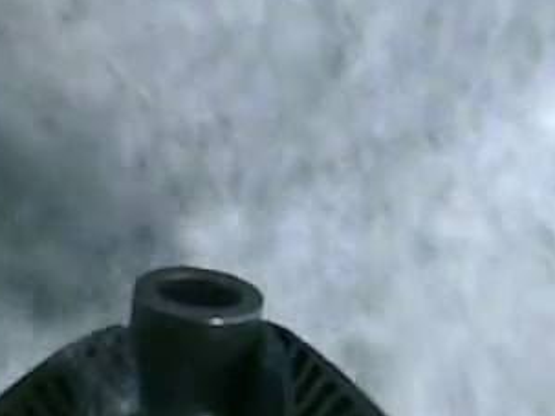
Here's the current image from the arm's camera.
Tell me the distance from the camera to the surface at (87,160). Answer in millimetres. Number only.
151
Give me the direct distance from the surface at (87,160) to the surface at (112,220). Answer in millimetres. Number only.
12
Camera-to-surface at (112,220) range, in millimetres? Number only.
154
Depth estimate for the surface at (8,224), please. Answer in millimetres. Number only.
155
